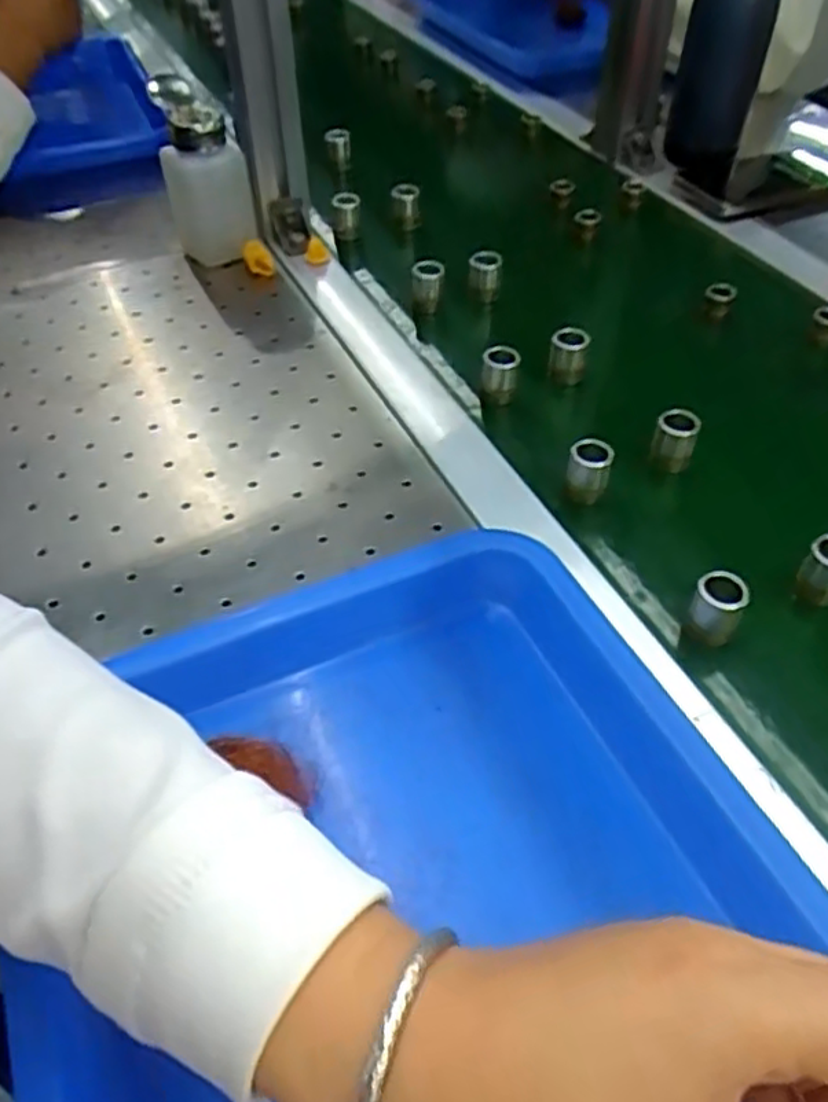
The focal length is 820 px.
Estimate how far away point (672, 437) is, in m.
0.468
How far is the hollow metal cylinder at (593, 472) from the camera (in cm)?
45.8
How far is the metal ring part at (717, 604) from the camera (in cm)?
39.3
